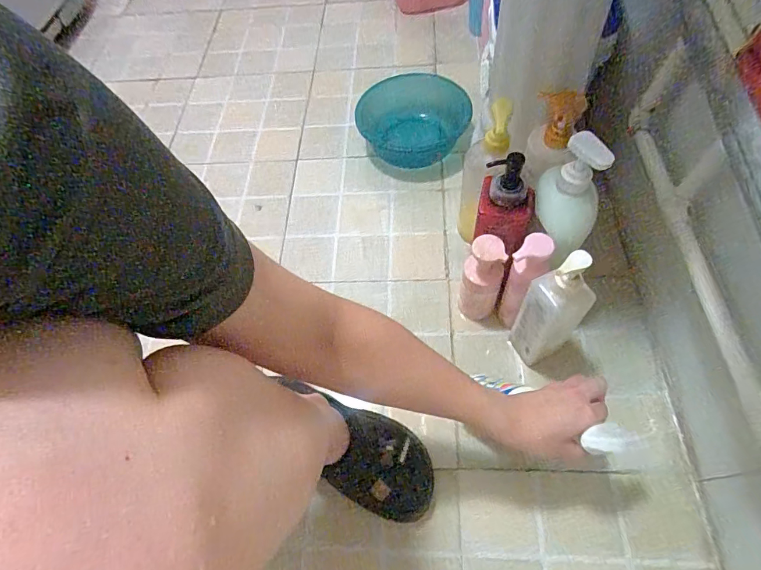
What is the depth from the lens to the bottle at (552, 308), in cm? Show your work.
Edge pixels: (590, 254), (519, 356)
True size across the view ≈ 16.2 cm
Apparent size = sqrt((590 - 519)^2 + (356 - 254)^2) = 124 px
Focal length ≈ 430 px
Depth = focal length * true size / apparent size = 430 * 16.2 / 124 = 56.2 cm
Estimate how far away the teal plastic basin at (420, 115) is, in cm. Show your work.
Edge pixels: (354, 119), (471, 119)
True size across the view ≈ 24.6 cm
Apparent size = 471 - 354 = 117 px
Depth = focal length * true size / apparent size = 430 * 24.6 / 117 = 90.4 cm
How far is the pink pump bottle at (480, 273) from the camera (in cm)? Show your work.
Edge pixels: (492, 235), (471, 320)
True size across the view ≈ 12.9 cm
Apparent size = sqrt((492 - 471)^2 + (320 - 235)^2) = 88 px
Depth = focal length * true size / apparent size = 430 * 12.9 / 88 = 63.0 cm
